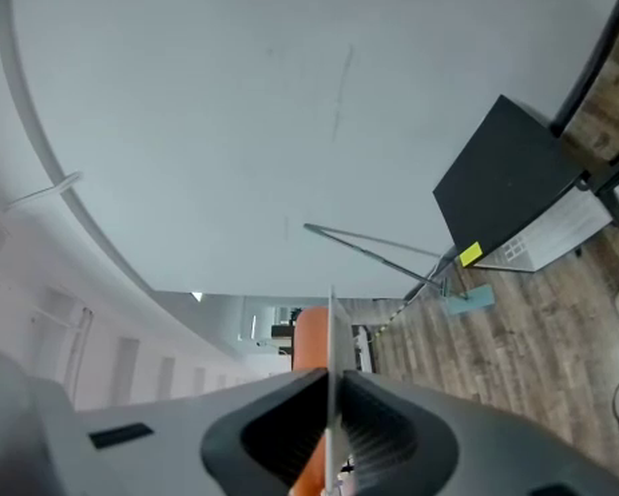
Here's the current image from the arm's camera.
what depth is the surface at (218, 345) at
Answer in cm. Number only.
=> 294.3
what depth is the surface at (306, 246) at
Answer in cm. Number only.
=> 100.0
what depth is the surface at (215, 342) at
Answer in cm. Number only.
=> 282.6
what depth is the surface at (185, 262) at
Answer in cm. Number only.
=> 108.7
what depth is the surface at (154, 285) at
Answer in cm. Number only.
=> 129.1
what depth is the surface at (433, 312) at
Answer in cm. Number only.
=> 118.8
